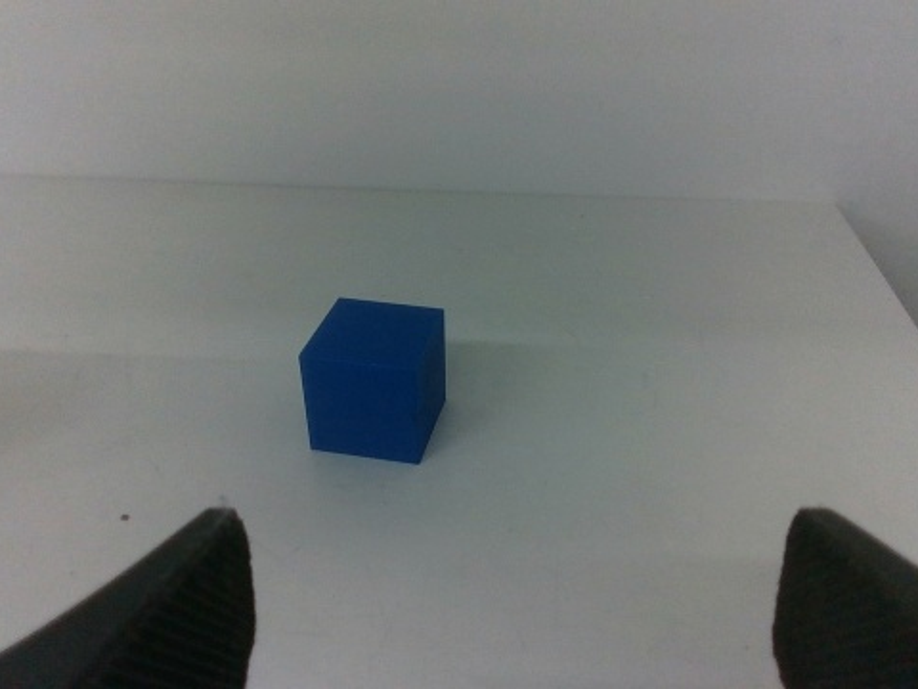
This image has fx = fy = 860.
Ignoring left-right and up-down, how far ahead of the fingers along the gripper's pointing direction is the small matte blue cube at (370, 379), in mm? Looks like 229 millimetres.
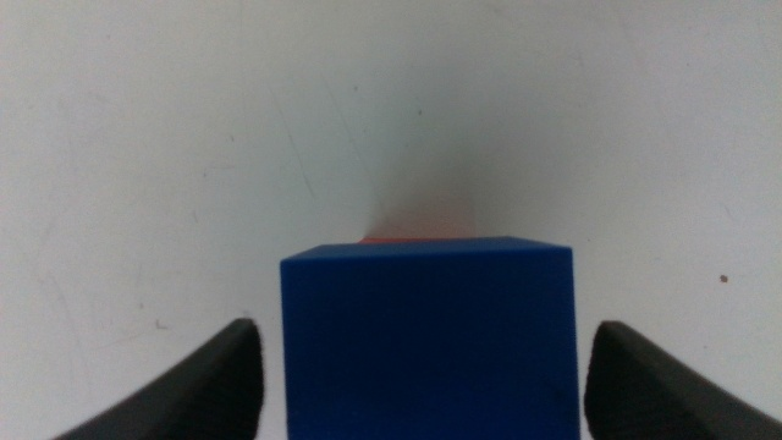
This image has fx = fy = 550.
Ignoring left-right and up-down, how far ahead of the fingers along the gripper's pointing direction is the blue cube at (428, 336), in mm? Looks like 9 millimetres.
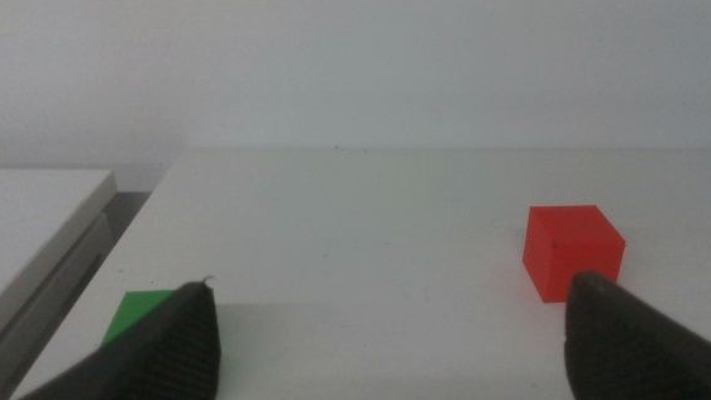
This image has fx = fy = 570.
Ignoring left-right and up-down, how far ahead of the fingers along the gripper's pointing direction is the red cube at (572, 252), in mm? Looks like 254 millimetres.
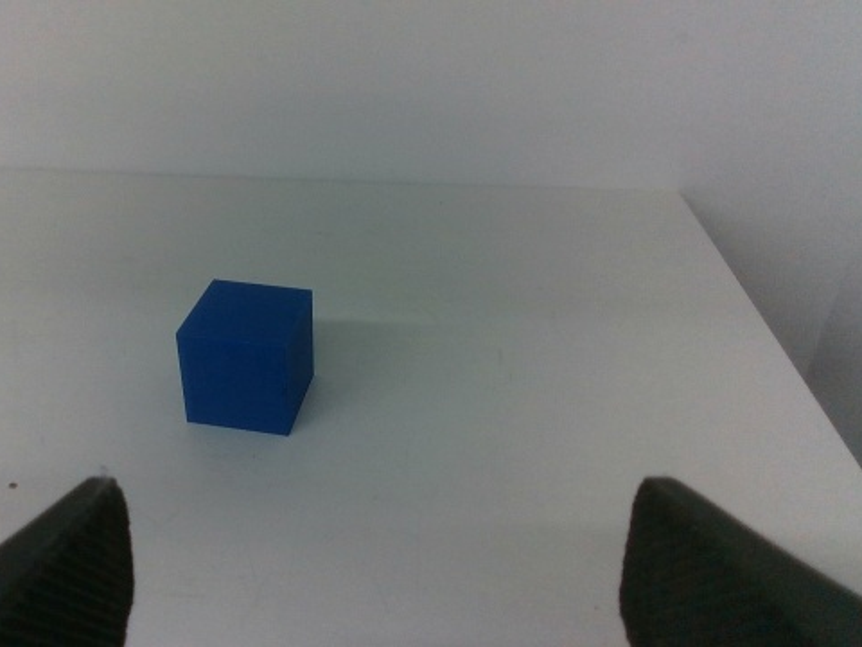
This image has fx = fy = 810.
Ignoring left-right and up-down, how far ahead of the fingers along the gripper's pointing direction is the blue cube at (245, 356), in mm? Looks like 228 millimetres.
